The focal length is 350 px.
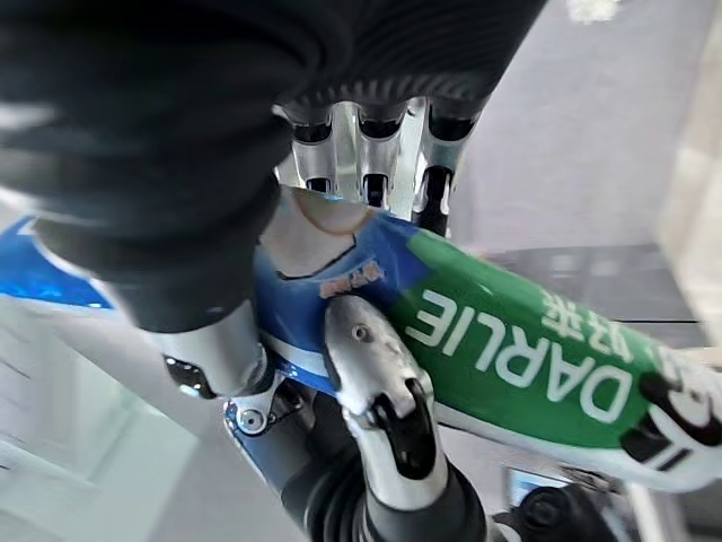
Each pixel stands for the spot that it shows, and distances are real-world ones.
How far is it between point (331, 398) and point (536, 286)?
0.090 m

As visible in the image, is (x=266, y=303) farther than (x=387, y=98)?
Yes

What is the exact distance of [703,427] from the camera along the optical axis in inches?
4.98

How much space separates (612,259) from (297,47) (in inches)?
27.78

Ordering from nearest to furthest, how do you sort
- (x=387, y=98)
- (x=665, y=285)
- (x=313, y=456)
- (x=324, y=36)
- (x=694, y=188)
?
(x=324, y=36), (x=387, y=98), (x=313, y=456), (x=694, y=188), (x=665, y=285)

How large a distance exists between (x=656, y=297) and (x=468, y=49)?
76.0cm

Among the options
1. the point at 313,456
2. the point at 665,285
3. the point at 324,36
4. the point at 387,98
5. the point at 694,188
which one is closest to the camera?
the point at 324,36

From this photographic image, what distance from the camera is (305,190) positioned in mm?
114

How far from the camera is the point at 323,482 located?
0.465 feet

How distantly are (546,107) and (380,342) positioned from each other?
0.516m

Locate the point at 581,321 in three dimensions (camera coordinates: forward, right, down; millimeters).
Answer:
(113, 77, 10)

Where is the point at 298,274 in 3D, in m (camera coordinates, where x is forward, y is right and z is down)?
(0.106, -0.013, -0.004)

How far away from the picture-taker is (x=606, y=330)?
11.4 cm

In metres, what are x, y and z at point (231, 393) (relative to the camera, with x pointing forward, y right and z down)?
(0.096, -0.030, 0.029)

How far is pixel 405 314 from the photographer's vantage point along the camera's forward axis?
10.8 centimetres

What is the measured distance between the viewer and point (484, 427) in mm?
112

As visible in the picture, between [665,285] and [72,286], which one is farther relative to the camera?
[665,285]

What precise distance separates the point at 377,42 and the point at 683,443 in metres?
0.167

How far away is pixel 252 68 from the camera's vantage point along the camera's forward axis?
51mm

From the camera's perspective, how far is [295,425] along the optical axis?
0.489 ft

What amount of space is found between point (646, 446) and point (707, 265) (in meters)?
0.520

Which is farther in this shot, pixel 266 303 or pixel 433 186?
pixel 433 186

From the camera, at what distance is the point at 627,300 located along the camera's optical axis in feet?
2.106
